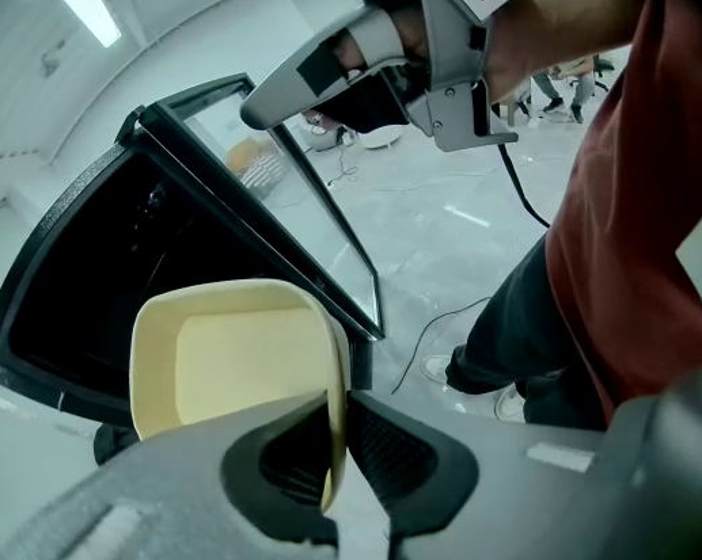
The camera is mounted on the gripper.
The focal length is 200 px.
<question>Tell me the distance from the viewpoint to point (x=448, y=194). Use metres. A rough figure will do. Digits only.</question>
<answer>1.28</answer>
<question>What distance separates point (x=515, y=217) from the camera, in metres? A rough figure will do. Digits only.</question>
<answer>1.00</answer>
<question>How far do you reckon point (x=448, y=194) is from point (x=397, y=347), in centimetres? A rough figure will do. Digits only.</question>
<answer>106</answer>
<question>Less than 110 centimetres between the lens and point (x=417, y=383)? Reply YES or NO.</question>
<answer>YES</answer>
